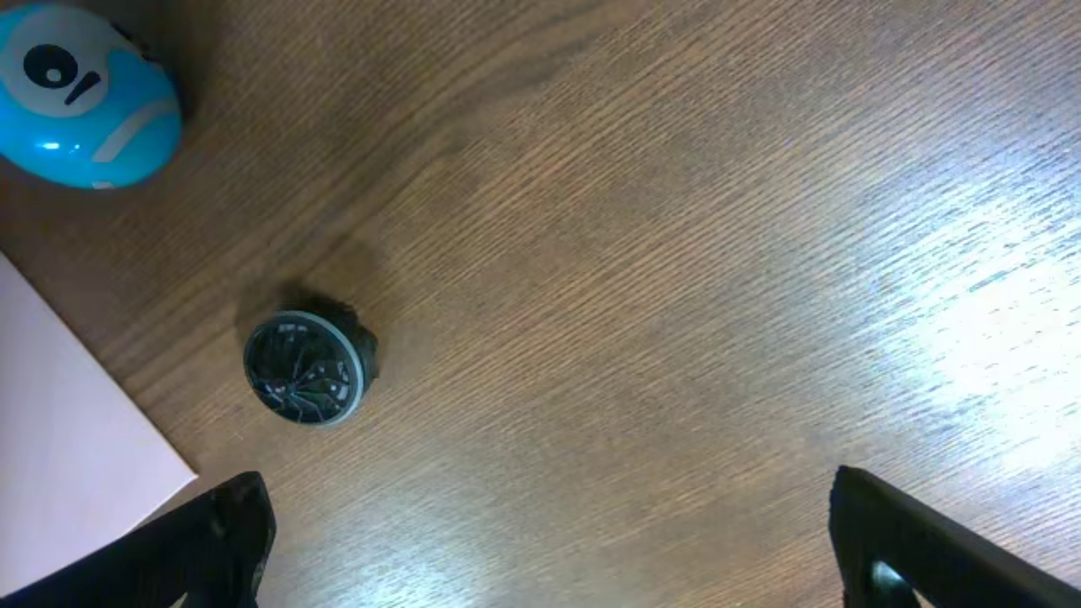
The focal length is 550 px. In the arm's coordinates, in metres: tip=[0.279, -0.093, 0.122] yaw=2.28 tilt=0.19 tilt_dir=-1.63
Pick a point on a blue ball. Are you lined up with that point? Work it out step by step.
Blue ball: pixel (88, 93)
Going straight down, the gripper lands at: (584, 293)
Offset right in the picture ≈ -0.157 m
Offset up in the picture ≈ 0.074 m
Picture right, in the arm's axes = (cos(yaw), sin(yaw)) = (cos(2.28), sin(2.28)) = (-0.651, 0.759)
Picture up, in the arm's axes = (-sin(yaw), cos(yaw)) = (-0.759, -0.651)
Move = offset right × picture right + offset up × picture up = -0.157 × (-0.651, 0.759) + 0.074 × (-0.759, -0.651) = (0.046, -0.167) m
Goal = tip + move = (0.279, -0.093) + (0.046, -0.167) = (0.325, -0.260) m
Distance to move = √(0.046² + (-0.167)²) = 0.173 m
Lined up (within 0.02 m)? 0.173 ≥ 0.02, so no
